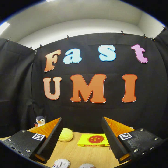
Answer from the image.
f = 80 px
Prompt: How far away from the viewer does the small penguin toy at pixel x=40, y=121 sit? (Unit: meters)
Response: 0.55 meters

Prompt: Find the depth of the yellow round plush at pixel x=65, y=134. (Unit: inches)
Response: 18 inches

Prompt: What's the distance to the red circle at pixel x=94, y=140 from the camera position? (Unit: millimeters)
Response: 433 millimeters

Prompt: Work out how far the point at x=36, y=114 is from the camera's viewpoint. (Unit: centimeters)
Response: 91 centimeters

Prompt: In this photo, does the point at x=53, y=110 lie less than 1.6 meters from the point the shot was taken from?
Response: yes

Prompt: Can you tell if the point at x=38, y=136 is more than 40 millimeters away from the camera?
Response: yes

